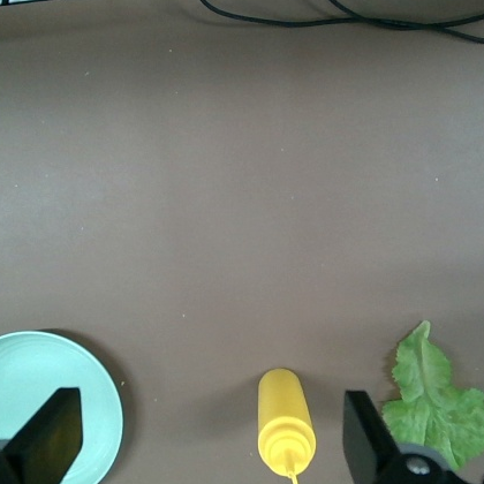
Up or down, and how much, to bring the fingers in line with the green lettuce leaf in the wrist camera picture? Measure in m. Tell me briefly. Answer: 0.157m down relative to the gripper axis.
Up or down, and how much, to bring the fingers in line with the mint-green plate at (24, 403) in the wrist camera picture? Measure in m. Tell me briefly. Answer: 0.169m down relative to the gripper axis.
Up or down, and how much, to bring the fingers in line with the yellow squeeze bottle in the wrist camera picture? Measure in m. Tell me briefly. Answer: 0.112m down relative to the gripper axis.
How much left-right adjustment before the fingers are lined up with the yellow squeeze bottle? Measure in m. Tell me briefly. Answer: About 0.046m to the right.
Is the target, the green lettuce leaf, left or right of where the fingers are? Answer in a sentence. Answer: The answer is right.
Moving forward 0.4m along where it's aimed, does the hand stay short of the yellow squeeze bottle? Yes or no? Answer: No.
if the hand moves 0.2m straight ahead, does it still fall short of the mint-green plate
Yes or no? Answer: Yes.
